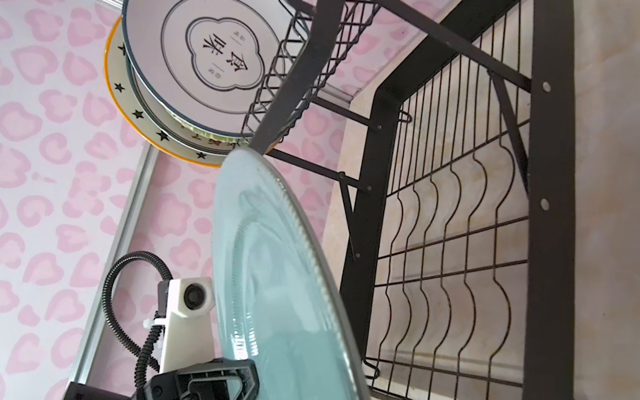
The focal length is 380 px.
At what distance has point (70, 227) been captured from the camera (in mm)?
740

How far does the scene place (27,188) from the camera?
2.386 feet

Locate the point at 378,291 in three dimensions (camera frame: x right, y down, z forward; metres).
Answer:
(0.080, 0.118, 0.511)

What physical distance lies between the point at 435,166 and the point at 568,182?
0.205 metres

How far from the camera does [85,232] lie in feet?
2.456

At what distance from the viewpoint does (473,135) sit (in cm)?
44.5

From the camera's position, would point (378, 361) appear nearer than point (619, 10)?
No

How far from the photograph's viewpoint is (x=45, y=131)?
754 millimetres

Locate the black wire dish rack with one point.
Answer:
(550, 238)

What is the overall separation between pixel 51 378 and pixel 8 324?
119 millimetres

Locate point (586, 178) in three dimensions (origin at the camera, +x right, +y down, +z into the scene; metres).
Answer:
(0.217, -0.016, 0.312)

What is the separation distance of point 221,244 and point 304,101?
127 millimetres

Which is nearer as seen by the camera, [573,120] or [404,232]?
[573,120]

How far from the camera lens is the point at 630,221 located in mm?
270

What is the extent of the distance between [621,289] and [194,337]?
0.326m

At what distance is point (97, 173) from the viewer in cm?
77.3

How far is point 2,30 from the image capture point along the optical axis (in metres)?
0.758

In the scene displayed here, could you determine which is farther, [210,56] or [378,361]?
[378,361]
